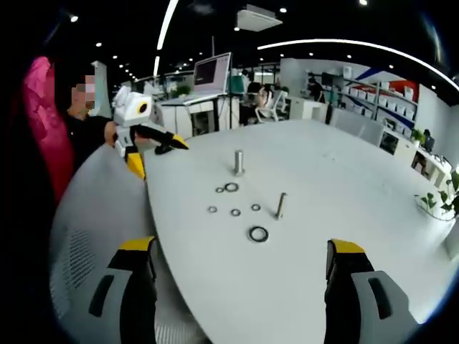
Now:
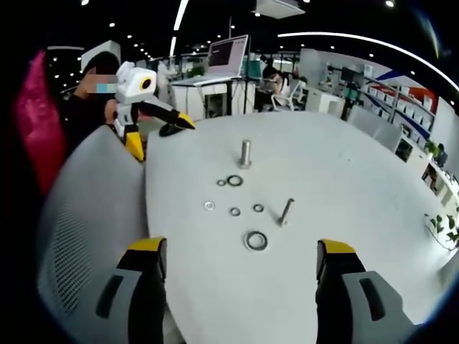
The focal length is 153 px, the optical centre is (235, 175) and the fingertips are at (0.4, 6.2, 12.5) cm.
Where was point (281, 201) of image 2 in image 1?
[275, 199]
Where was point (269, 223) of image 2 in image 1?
[267, 219]
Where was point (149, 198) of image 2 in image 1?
[154, 208]
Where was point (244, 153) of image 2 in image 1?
[237, 163]
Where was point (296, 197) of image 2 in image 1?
[288, 191]
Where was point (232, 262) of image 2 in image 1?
[239, 255]
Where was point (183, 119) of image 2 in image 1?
[177, 140]
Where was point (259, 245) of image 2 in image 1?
[261, 237]
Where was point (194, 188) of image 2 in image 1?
[196, 196]
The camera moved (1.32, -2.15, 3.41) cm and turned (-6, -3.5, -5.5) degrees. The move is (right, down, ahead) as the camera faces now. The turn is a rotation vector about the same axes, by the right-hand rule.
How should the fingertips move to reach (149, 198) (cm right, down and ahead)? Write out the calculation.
Match in image 1: (154, 208)
Lens distortion: large, but it has little effect on this depth
With the camera's turn undone = (154, 208) rotated by (6, 3.5, 5.5) degrees = (165, 184)
Shift in x = 165 - 149 = 16 px
Pixels from centre = 165 - 235 = -70 px
Depth = (focal length * move right - pixels from centre * move ahead) / shift = (153 * 1.32 - (-70) * 3.41) / 16 = (201.96 - (-238.7)) / 16 = 440.66 / 16 = 27.5 cm
Right of the camera ~ -17.6 cm
Down from the camera ~ 4.9 cm
Offset = (right, down, depth) - fingertips = (-17.6, 4.9, 27.5) - (0.4, 6.2, 12.5) = (-18.0, -1.3, 15.0) cm
Between the fingers? no
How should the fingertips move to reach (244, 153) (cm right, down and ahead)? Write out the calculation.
Match in image 1: (237, 163)
Lens distortion: small
With the camera's turn undone = (237, 163) rotated by (6, 3.5, 5.5) degrees = (248, 147)
Shift in y = 147 - 153 = -6 px, too small to triangulate
Depth ~ 33.0 cm
Right of the camera = (x - centre x) * depth / focal length = (244 - 235) * 33.0 / 153 = 1.9 cm
Down from the camera = (y - centre y) * depth / focal length = (153 - 175) * 33.0 / 153 = -4.7 cm
Offset = (right, down, depth) - fingertips = (1.9, -4.7, 33.0) - (0.4, 6.2, 12.5) = (1.5, -10.9, 20.5) cm
Between the fingers? no
